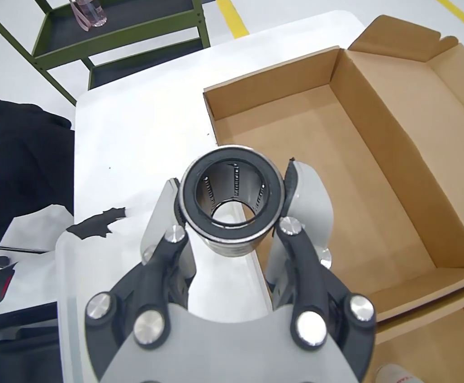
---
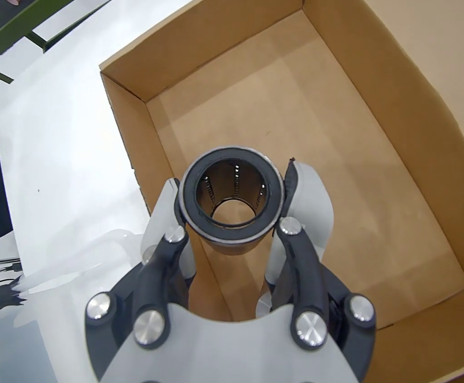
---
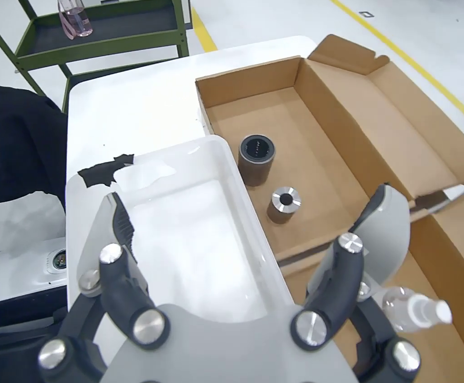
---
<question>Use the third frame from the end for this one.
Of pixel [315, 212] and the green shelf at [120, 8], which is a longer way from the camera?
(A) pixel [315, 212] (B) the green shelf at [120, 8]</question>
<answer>(B)</answer>
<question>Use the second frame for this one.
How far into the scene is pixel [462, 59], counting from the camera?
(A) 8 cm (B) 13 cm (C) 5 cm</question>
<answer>(B)</answer>
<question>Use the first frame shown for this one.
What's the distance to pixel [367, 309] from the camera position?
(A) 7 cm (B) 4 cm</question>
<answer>(A)</answer>
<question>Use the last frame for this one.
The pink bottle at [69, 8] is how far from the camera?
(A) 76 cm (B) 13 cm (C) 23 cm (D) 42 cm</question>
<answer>(A)</answer>
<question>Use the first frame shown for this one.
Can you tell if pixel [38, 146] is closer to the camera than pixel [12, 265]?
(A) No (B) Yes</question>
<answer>(B)</answer>
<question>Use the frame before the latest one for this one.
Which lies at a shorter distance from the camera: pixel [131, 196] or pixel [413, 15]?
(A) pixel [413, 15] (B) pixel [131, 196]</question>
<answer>(A)</answer>
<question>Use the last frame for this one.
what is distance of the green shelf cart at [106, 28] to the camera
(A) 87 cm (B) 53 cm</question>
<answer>(A)</answer>
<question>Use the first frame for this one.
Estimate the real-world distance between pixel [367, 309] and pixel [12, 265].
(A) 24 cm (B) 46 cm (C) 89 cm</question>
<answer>(C)</answer>
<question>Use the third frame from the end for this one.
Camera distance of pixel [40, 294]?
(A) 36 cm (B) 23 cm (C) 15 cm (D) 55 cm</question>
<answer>(D)</answer>
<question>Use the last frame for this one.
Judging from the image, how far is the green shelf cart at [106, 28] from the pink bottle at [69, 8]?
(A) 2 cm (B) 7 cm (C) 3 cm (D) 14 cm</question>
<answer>(D)</answer>
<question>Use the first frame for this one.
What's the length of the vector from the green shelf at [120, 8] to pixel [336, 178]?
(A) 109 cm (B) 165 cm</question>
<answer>(A)</answer>
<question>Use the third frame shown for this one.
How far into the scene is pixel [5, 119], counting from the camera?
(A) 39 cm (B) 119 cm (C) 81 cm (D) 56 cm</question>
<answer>(A)</answer>
